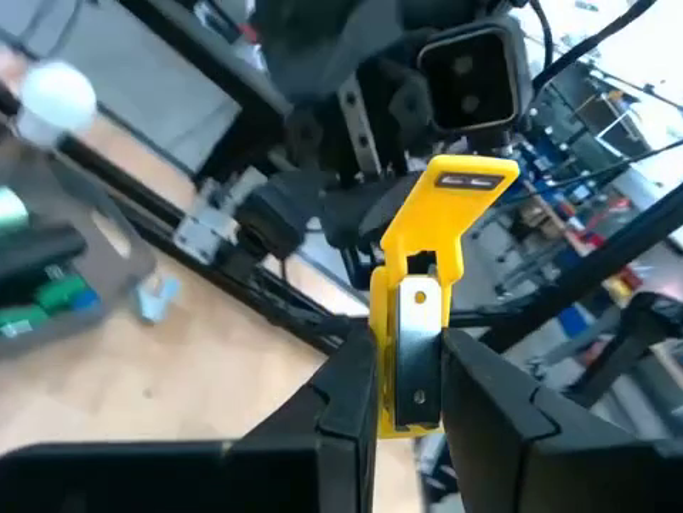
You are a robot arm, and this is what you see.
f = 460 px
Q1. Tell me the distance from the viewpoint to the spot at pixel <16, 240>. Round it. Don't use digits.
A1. Thirty-eight centimetres.

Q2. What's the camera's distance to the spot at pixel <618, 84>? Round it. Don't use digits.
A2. Four hundred sixty-two centimetres.

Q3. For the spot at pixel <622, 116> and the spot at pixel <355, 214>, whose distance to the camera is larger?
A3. The spot at pixel <622, 116>.

